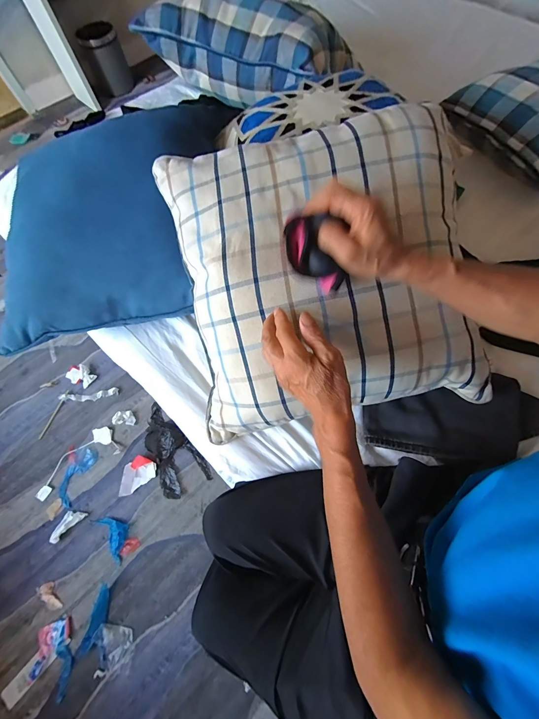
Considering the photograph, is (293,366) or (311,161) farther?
(311,161)

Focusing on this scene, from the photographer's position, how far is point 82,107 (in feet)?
4.93

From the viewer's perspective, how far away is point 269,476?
1.641 feet

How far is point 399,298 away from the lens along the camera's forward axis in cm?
38.3

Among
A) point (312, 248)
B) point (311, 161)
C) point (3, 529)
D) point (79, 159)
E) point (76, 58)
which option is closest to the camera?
point (312, 248)

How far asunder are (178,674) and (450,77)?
2.02 m

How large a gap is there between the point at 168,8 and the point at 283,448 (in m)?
0.97

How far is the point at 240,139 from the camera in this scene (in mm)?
556

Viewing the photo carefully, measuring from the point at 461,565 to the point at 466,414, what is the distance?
0.30 meters

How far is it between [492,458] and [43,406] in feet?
4.25

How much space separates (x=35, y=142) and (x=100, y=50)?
21.48 inches

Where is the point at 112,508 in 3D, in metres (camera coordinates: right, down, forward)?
(-0.502, 0.477, 0.905)

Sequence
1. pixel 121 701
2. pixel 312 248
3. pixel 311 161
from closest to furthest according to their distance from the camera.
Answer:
pixel 312 248, pixel 311 161, pixel 121 701

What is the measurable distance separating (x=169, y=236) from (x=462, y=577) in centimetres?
57.6

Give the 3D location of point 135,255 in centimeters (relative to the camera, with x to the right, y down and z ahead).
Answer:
(-23.4, -18.2, 49.3)

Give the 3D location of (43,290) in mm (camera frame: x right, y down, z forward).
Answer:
(-402, -122, 504)

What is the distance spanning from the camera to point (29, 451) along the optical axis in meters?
0.95

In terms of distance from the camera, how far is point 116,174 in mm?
495

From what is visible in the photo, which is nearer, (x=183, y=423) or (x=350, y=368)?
(x=350, y=368)

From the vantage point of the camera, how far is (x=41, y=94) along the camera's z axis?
4.668 feet

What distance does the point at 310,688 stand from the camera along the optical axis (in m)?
0.34

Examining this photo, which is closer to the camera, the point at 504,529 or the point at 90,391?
the point at 504,529

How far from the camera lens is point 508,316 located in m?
0.32
